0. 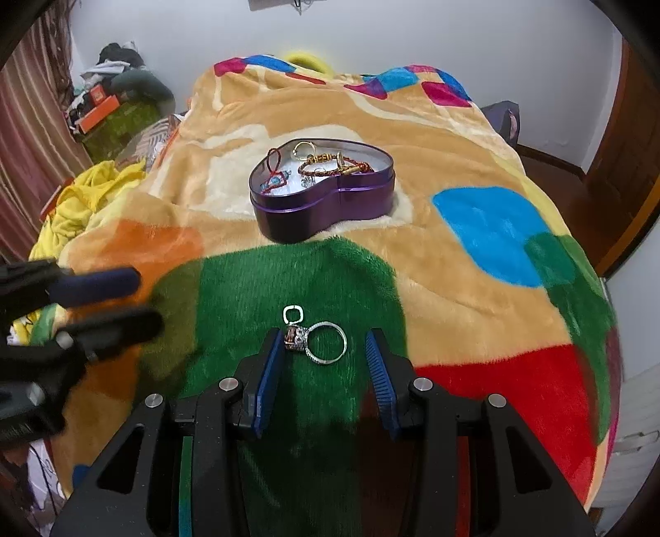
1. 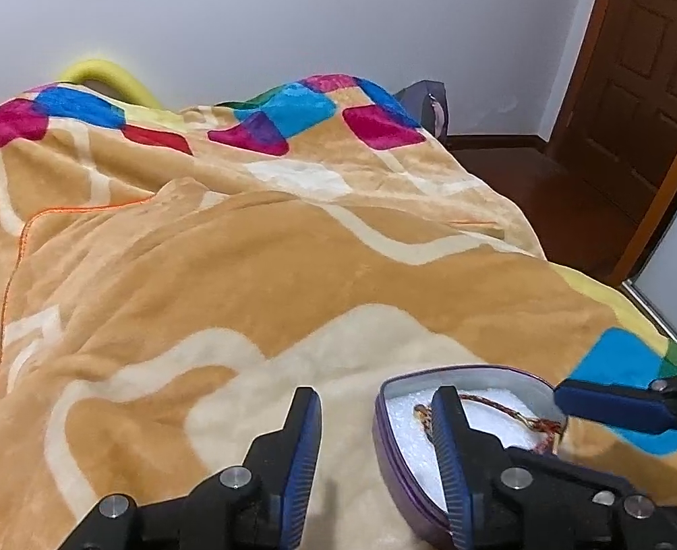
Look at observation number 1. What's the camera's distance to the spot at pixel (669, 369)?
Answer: ~24.0 cm
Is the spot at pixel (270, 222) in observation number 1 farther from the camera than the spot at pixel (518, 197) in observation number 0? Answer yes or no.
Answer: Yes
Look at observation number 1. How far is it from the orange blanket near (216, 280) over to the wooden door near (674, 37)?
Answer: ~192.6 cm
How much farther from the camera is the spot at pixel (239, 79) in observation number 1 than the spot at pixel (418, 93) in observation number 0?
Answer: 77.0 cm
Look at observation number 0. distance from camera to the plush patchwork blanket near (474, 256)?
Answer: ~13.5 cm
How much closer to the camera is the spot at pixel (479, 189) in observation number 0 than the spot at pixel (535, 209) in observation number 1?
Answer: 138.7 cm
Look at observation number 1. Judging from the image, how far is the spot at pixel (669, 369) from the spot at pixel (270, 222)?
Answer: ~32.8 cm
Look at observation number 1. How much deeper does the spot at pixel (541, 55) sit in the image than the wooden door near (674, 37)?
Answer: ~56.0 cm
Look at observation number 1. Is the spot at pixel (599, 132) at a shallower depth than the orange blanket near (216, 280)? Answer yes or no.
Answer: No
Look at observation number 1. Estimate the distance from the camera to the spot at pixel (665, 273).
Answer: ~95.8 cm
